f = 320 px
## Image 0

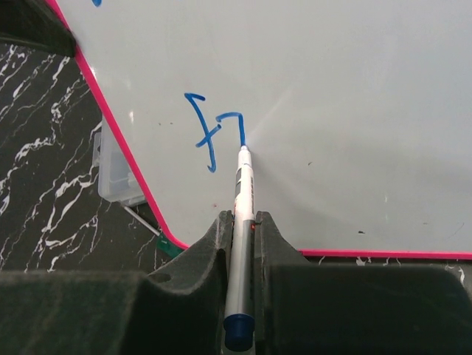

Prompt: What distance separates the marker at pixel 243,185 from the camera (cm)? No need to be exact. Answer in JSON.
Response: {"answer_cm": 16}

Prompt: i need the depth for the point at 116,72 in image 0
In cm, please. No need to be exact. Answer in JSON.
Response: {"answer_cm": 20}

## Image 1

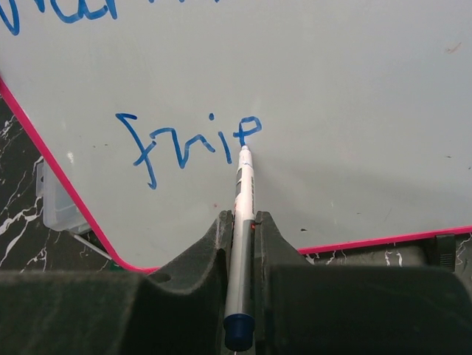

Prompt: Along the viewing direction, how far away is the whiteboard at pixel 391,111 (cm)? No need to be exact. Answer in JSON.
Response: {"answer_cm": 18}

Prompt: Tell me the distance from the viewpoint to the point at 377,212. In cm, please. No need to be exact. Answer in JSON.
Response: {"answer_cm": 22}

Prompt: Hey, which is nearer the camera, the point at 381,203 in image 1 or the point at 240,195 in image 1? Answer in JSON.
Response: {"answer": "point at 240,195 in image 1"}

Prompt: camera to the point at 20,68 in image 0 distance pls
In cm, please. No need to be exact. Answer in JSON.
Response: {"answer_cm": 54}

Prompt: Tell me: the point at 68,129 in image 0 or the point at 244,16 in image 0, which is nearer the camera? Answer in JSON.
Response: {"answer": "point at 244,16 in image 0"}

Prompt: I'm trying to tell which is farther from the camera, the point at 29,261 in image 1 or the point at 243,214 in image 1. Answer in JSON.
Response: {"answer": "point at 29,261 in image 1"}

